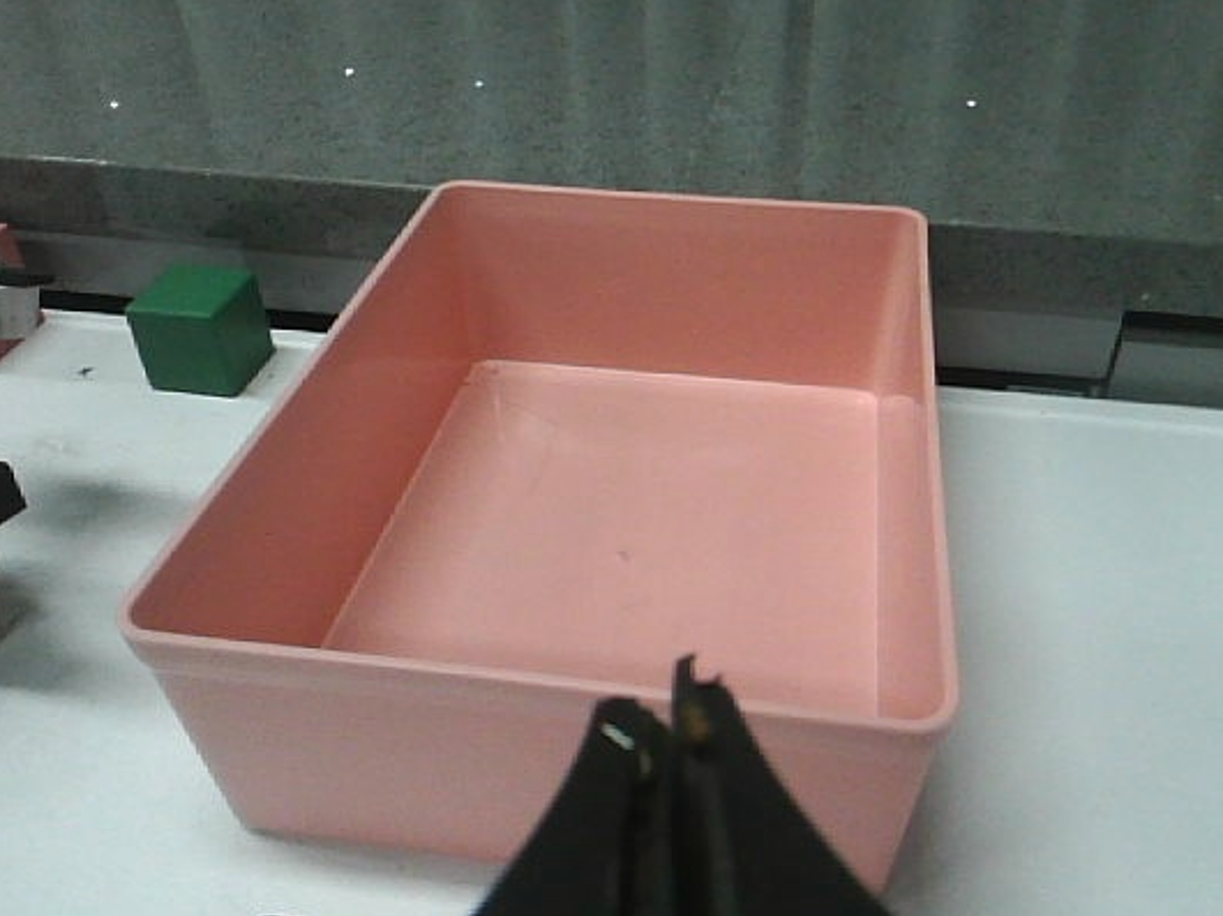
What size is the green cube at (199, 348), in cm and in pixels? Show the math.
True span ≈ 6.7 cm
Opposite edges: (199, 266), (199, 393)
Span in the image = 393 - 266 = 127 px
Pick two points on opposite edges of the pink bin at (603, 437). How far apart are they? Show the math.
True span ≈ 23.8 cm
Opposite edges: (205, 498), (942, 551)
Span in the image = √((942 - 205)² + (551 - 498)²) = 739 px
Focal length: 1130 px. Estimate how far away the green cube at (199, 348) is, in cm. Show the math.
Distance from the camera = focal length · true span / span in the image = 1130 · 6.7 / 127 = 59.6 cm
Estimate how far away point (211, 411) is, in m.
0.59
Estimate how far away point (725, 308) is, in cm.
57.5
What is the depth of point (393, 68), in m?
0.72
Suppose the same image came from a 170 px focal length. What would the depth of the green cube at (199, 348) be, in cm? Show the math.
Distance from the camera = focal length · true span / span in the image = 170 · 6.7 / 127 = 9.0 cm
